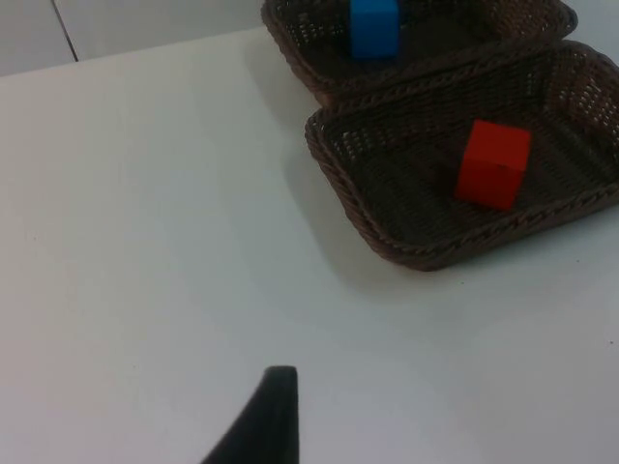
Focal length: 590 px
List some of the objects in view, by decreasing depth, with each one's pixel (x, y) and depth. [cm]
1. brown wicker basket: [312, 36]; 67.6 cm
2. blue cube: [374, 24]; 62.7 cm
3. brown wicker basket: [392, 157]; 56.1 cm
4. red cube: [494, 162]; 47.9 cm

